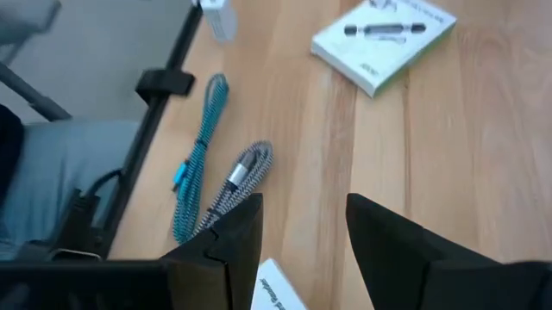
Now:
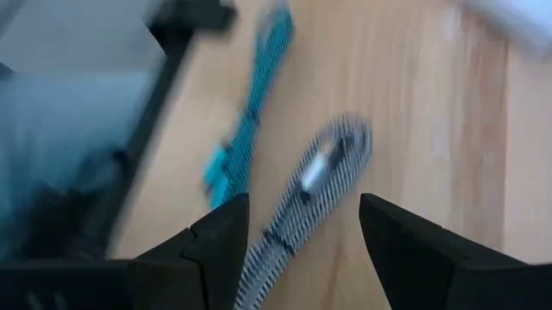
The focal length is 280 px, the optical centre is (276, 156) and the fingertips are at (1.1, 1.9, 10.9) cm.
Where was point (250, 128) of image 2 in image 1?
[201, 149]
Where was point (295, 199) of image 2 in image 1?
[227, 189]
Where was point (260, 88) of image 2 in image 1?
[208, 124]
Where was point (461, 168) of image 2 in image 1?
[327, 165]
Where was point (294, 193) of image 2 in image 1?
[226, 186]
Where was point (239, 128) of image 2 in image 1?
[194, 150]
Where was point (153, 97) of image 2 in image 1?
[141, 136]
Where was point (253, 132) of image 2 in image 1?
[203, 151]
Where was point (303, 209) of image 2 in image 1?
[229, 192]
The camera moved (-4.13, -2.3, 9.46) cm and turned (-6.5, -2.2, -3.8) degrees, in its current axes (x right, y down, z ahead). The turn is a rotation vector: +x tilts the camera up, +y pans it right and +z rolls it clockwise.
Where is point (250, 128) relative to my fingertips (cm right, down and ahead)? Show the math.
Same point in image 1: (201, 149)
Lens distortion: small
Without the rotation = (201, 149) rotated by (6.5, 2.2, 3.8) degrees = (213, 113)
Shift in x = 213 − 250 = -37 px
Pixels from centre = 213 − 276 = -63 px
Depth = (focal length × move right − pixels from centre × move ahead) ÷ shift = (280 × (-4.13) − (-63) × 9.46) ÷ (-37) = (-1156.4 − (-595.98)) ÷ (-37) = -560.42 ÷ (-37) = 15.1 cm
Right of the camera = (x − centre x) × depth ÷ focal length = (250 − 276) × 15.1 ÷ 280 = -1.4 cm
Down from the camera = (y − centre y) × depth ÷ focal length = (128 − 156) × 15.1 ÷ 280 = -1.5 cm
Offset = (right, down, depth) − fingertips = (-1.4, -1.5, 15.1) − (1.1, 1.9, 10.9) = (-2.5, -3.4, 4.2) cm
Would closing now pinch that exact spot? no
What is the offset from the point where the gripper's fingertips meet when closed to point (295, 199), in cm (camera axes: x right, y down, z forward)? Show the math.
Same point in image 1: (227, 189)
Lens distortion: small
Without the rotation = (227, 189) rotated by (6.5, 2.2, 3.8) degrees = (237, 154)
Shift in x = 237 − 295 = -58 px
Pixels from centre = 237 − 276 = -39 px
Depth = (focal length × move right − pixels from centre × move ahead) ÷ shift = (280 × (-4.13) − (-39) × 9.46) ÷ (-58) = (-1156.4 − (-368.94)) ÷ (-58) = -787.46 ÷ (-58) = 13.6 cm
Right of the camera = (x − centre x) × depth ÷ focal length = (295 − 276) × 13.6 ÷ 280 = 0.9 cm
Down from the camera = (y − centre y) × depth ÷ focal length = (199 − 156) × 13.6 ÷ 280 = 2.1 cm
Offset = (right, down, depth) − fingertips = (0.9, 2.1, 13.6) − (1.1, 1.9, 10.9) = (-0.2, 0.2, 2.7) cm
Would closing now pinch that exact spot? no
